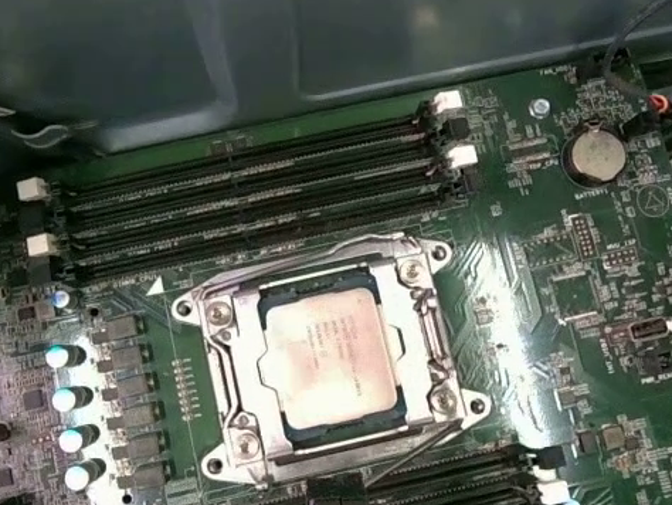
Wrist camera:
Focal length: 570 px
Point to the cpu.
column 328, row 348
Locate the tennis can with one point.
The camera can't see the tennis can from here.
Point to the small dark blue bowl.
I don't see a small dark blue bowl.
Check whether the distance from the camera to the spot at column 236, row 328 is below 0.3 m. True or false?
True.
